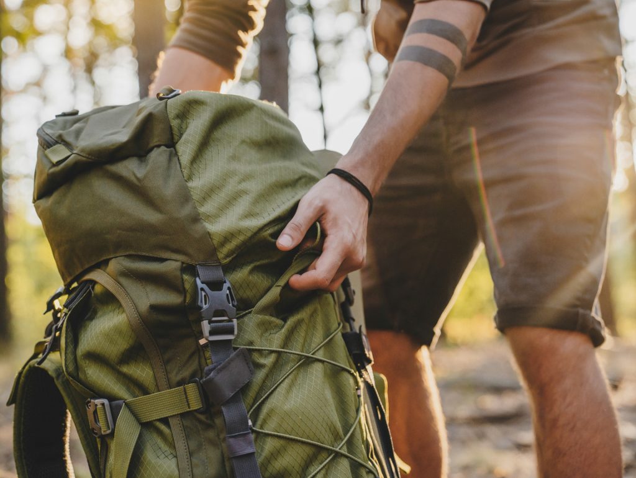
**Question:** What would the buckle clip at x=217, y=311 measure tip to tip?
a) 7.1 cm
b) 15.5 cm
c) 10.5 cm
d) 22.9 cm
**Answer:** a)

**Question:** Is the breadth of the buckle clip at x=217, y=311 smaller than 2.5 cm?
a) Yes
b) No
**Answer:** b)

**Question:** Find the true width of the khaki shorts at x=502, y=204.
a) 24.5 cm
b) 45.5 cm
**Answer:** b)

